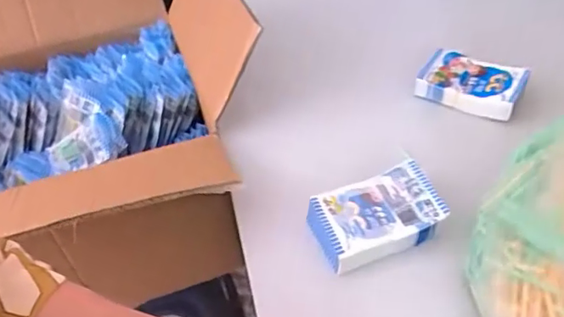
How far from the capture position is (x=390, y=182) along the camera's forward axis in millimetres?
490

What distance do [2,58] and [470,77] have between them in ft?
1.995

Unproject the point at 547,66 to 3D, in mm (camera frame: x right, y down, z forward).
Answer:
(765, -266, 1537)

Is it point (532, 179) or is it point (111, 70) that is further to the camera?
point (111, 70)

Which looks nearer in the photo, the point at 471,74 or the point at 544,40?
the point at 471,74

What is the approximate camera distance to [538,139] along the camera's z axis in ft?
1.438

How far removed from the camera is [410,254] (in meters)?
0.473

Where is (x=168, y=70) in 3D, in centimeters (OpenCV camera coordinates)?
(-14.7, -11.4, 69.1)

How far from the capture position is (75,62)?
72.4cm

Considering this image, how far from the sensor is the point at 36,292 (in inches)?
13.15

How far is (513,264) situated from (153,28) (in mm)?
544

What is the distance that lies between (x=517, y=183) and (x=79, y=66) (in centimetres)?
56.5

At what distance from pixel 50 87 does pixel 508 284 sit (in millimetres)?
588

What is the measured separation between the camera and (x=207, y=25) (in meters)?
0.891

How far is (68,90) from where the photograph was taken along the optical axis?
67.5 cm

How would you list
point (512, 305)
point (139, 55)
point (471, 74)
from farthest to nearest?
point (139, 55) > point (471, 74) > point (512, 305)

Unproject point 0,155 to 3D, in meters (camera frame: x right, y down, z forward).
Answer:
(-0.380, -0.004, 0.720)

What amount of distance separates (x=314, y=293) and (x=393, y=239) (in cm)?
10.8

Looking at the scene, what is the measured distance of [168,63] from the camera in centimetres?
69.6

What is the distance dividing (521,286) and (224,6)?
617mm

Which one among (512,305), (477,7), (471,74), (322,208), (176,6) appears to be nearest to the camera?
(512,305)

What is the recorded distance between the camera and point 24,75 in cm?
72.5
